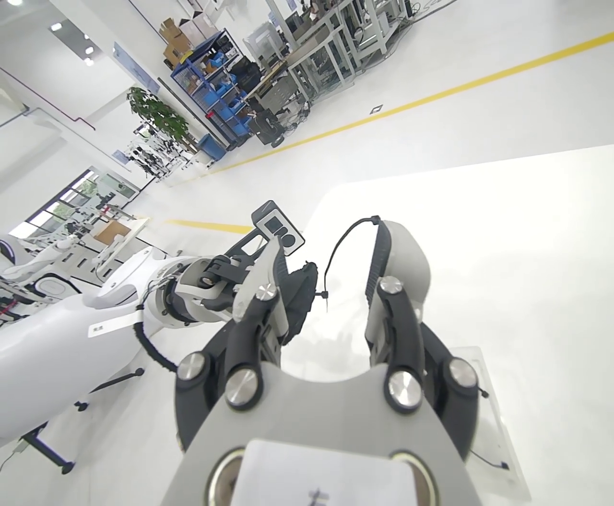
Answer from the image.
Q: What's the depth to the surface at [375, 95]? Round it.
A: Its depth is about 101 inches.
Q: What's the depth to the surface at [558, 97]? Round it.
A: Its depth is about 49 inches.
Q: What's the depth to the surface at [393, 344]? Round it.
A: Its depth is about 3 inches.
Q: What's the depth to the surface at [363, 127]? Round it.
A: Its depth is about 89 inches.
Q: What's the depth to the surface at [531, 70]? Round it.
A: Its depth is about 58 inches.
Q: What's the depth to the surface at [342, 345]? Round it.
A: Its depth is about 12 inches.
